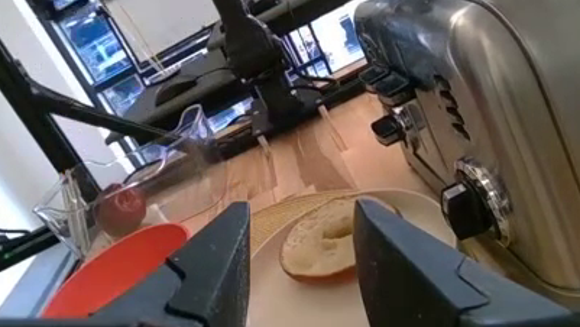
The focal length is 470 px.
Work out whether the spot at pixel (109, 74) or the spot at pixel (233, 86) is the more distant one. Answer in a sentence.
The spot at pixel (109, 74) is the more distant one.
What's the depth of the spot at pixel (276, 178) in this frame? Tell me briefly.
Close to 24.9 inches.
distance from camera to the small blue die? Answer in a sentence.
I can't answer that: there isn't a small blue die in the photo.
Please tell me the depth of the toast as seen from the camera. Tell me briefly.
Approximately 16.3 inches.
